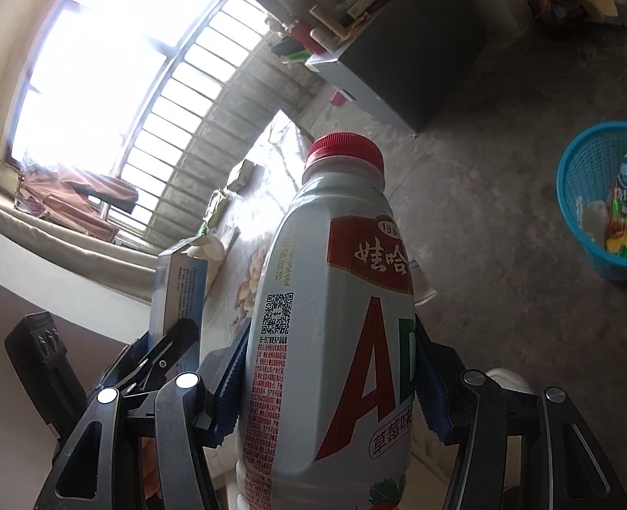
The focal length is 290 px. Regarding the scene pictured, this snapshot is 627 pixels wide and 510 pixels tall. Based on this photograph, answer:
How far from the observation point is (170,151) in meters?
1.949

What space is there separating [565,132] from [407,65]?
1.777ft

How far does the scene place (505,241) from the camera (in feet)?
1.885

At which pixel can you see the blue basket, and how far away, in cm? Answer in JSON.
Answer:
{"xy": [577, 176], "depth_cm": 33.5}

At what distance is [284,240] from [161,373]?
0.471ft

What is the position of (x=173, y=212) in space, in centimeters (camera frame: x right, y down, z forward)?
(-118.1, -35.2, 226.3)

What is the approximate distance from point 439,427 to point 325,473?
0.112 ft

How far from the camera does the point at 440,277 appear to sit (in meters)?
0.691

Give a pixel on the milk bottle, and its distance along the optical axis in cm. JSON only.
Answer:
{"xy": [326, 343], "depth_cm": 7.8}

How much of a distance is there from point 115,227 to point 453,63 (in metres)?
2.028

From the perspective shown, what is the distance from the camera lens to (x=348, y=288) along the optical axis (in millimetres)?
84

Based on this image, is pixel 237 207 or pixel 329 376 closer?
pixel 329 376

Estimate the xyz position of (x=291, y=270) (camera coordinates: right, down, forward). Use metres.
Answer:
(-0.007, 0.005, 0.093)

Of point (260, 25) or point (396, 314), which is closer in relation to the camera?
point (396, 314)

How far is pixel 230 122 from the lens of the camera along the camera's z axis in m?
1.971

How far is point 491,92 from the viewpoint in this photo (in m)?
0.725

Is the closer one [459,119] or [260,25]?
[459,119]

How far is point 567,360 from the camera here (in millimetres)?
372

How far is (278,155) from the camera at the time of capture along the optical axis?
0.491 metres
